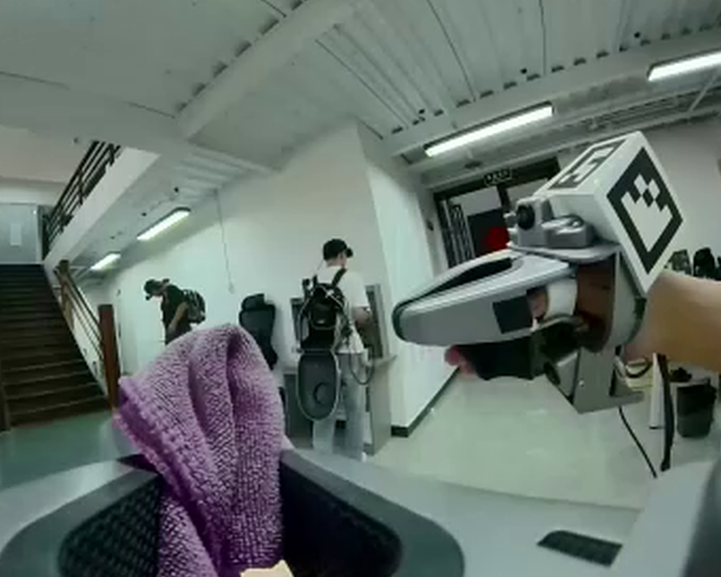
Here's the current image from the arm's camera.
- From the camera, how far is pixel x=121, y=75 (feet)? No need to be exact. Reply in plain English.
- I'd estimate 5 ft.
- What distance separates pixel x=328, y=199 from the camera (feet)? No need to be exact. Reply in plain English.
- 10 ft or so.
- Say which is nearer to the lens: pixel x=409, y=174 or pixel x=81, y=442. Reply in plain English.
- pixel x=81, y=442
